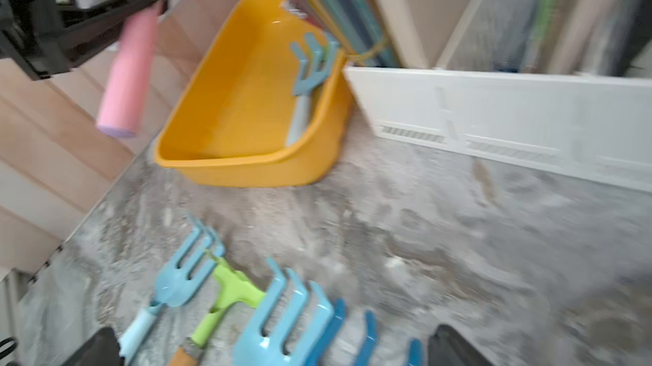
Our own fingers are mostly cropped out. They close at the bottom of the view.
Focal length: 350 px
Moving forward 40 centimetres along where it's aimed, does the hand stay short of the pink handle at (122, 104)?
no
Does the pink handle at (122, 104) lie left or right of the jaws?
Looks like left.
